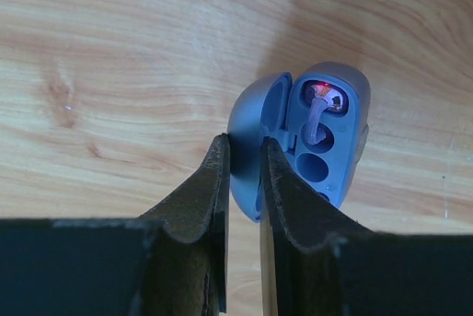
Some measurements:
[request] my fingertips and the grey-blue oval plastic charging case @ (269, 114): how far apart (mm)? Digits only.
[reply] 19
